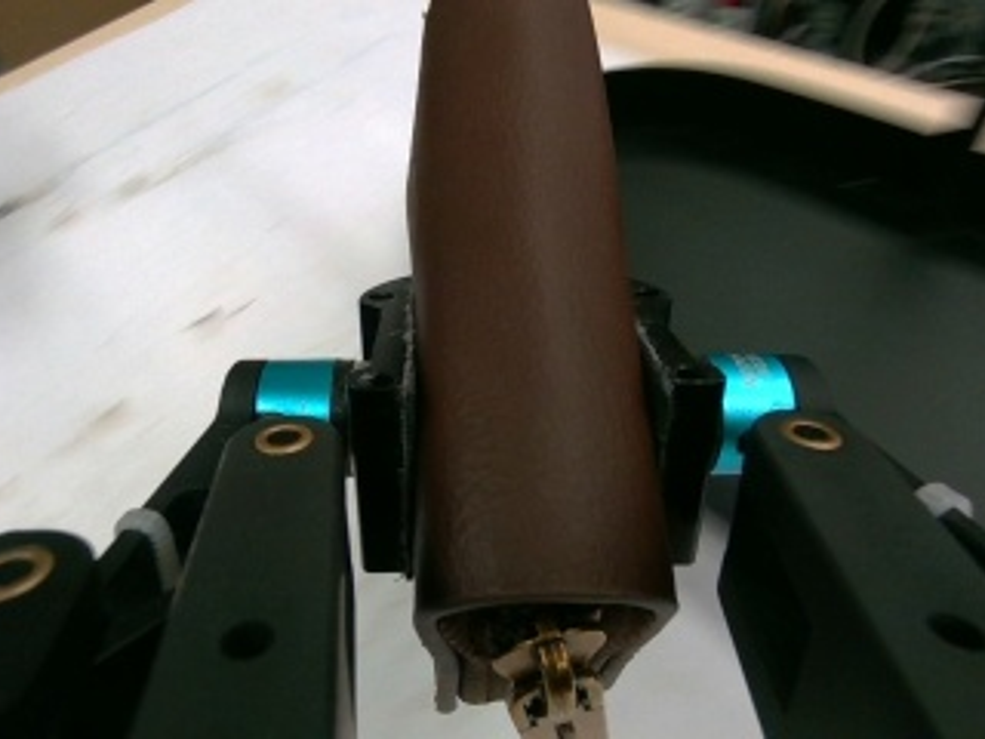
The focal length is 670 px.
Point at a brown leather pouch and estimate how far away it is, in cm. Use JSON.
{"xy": [540, 524], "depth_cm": 7.8}
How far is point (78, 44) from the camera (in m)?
0.47
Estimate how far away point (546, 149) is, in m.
0.10
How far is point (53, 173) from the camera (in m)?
0.36
